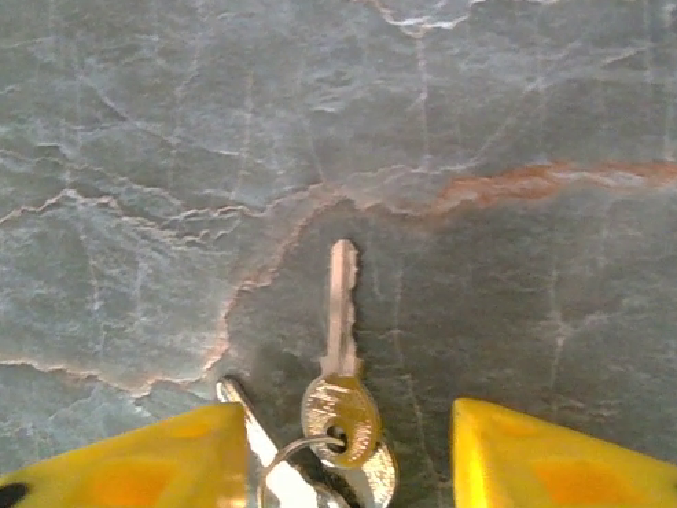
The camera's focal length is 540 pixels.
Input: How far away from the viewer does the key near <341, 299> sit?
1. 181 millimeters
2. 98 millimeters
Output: 2
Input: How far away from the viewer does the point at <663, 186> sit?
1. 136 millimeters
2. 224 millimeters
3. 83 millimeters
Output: 3
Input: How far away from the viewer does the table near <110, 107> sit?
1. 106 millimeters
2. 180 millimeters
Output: 1
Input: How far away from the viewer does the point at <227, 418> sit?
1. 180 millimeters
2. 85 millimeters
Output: 2
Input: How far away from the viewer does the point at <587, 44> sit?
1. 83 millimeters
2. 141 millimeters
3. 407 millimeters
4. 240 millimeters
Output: 1
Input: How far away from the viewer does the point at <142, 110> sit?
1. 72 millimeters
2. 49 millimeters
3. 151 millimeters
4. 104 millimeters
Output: 4
